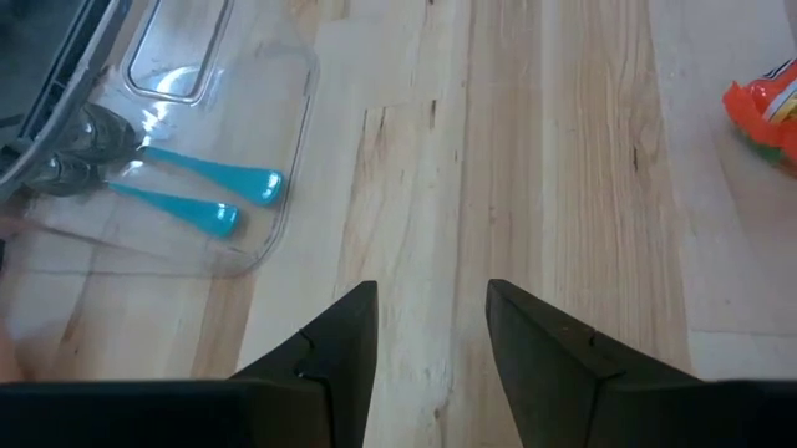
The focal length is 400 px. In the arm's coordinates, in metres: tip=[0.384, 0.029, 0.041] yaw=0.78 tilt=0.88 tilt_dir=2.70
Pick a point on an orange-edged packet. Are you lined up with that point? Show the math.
Orange-edged packet: pixel (762, 101)
Spot straight below the gripper: (478, 332)
Gap right in the picture ≈ 0.101 m
Gap up in the picture ≈ 0.061 m
Picture right, in the arm's axes = (cos(yaw), sin(yaw)) = (cos(0.78), sin(0.78)) = (0.711, 0.703)
Picture up, in the arm's axes = (-sin(yaw), cos(yaw)) = (-0.703, 0.711)
Move = gap right * picture right + gap up * picture up = 0.101 * (0.711, 0.703) + 0.061 * (-0.703, 0.711) = (0.029, 0.114) m
Target = tip + move = (0.384, 0.029) + (0.029, 0.114) = (0.413, 0.143) m
Distance to move = sqrt(0.029^2 + 0.114^2) = 0.118 m
Lined up (within 0.02 m)? 0.118 >= 0.02, so no
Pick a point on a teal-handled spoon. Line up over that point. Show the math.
Teal-handled spoon: pixel (255, 184)
Spot straight below the gripper: (478, 332)
Gap right in the picture ≈ -0.106 m
Gap up in the picture ≈ 0.081 m
Picture right, in the arm's axes = (cos(yaw), sin(yaw)) = (cos(0.78), sin(0.78)) = (0.711, 0.703)
Picture up, in the arm's axes = (-sin(yaw), cos(yaw)) = (-0.703, 0.711)
Move = gap right * picture right + gap up * picture up = -0.106 * (0.711, 0.703) + 0.081 * (-0.703, 0.711) = (-0.132, -0.017) m
Target = tip + move = (0.384, 0.029) + (-0.132, -0.017) = (0.252, 0.012) m
Distance to move = sqrt((-0.132)^2 + (-0.017)^2) = 0.133 m
Lined up already (within 0.02 m)? 0.133 >= 0.02, so no
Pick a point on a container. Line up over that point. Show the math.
Container: pixel (145, 182)
Spot straight below the gripper: (478, 332)
Gap right in the picture ≈ -0.199 m
Gap up in the picture ≈ 0.106 m
Picture right, in the arm's axes = (cos(yaw), sin(yaw)) = (cos(0.78), sin(0.78)) = (0.711, 0.703)
Picture up, in the arm's axes = (-sin(yaw), cos(yaw)) = (-0.703, 0.711)
Move = gap right * picture right + gap up * picture up = -0.199 * (0.711, 0.703) + 0.106 * (-0.703, 0.711) = (-0.216, -0.065) m
Target = tip + move = (0.384, 0.029) + (-0.216, -0.065) = (0.168, -0.036) m
Distance to move = sqrt((-0.216)^2 + (-0.065)^2) = 0.226 m
Lined up already (within 0.02 m)? 0.226 >= 0.02, so no
